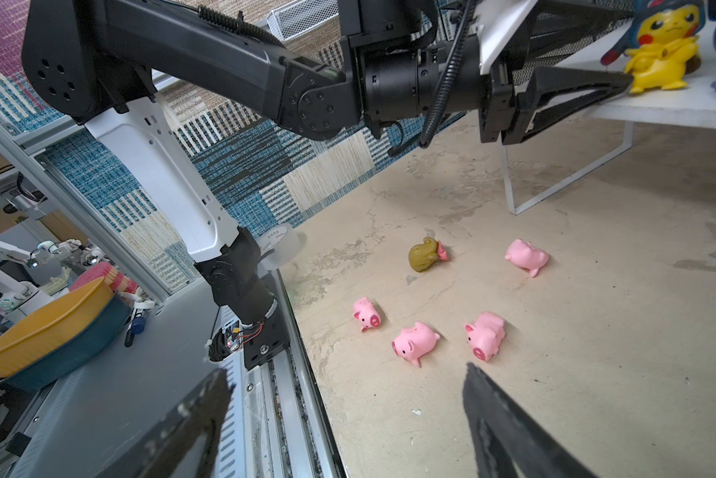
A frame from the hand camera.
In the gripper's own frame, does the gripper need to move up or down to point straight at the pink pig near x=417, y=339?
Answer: In the gripper's own frame, pointing straight at the pink pig near x=417, y=339 requires the gripper to move down.
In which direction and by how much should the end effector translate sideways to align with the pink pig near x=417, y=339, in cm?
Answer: Roughly 7.9 cm to the right for the pink pig near x=417, y=339.
